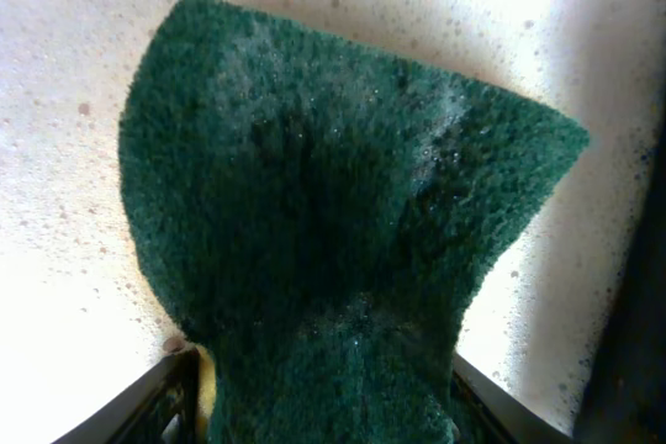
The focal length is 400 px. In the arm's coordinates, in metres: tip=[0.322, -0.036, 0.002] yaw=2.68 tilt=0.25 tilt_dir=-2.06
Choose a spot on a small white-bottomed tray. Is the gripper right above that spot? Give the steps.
Small white-bottomed tray: at (19, 185)
Going straight down, the gripper lands at: (310, 364)
Gap right in the picture ≈ -0.061 m
Gap up in the picture ≈ 0.044 m
Picture right, in the arm's axes = (cos(yaw), sin(yaw)) = (cos(2.68), sin(2.68)) = (-0.895, 0.445)
Picture up, in the arm's axes = (-sin(yaw), cos(yaw)) = (-0.445, -0.895)
Move = gap right × picture right + gap up × picture up = -0.061 × (-0.895, 0.445) + 0.044 × (-0.445, -0.895) = (0.035, -0.067) m
Target = tip + move = (0.322, -0.036) + (0.035, -0.067) = (0.357, -0.103) m
Distance to move = √(0.035² + (-0.067)²) = 0.076 m
Lined up (within 0.02 m)? 0.076 ≥ 0.02, so no
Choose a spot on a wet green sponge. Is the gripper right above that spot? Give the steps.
Wet green sponge: at (338, 199)
Going straight down, the gripper lands at: (310, 364)
Gap right in the picture ≈ 0.005 m
Gap up in the picture ≈ 0.041 m
Picture right, in the arm's axes = (cos(yaw), sin(yaw)) = (cos(2.68), sin(2.68)) = (-0.895, 0.445)
Picture up, in the arm's axes = (-sin(yaw), cos(yaw)) = (-0.445, -0.895)
Move = gap right × picture right + gap up × picture up = 0.005 × (-0.895, 0.445) + 0.041 × (-0.445, -0.895) = (-0.023, -0.034) m
Target = tip + move = (0.322, -0.036) + (-0.023, -0.034) = (0.299, -0.070) m
Distance to move = √((-0.023)² + (-0.034)²) = 0.041 m
Lined up (within 0.02 m)? 0.041 ≥ 0.02, so no
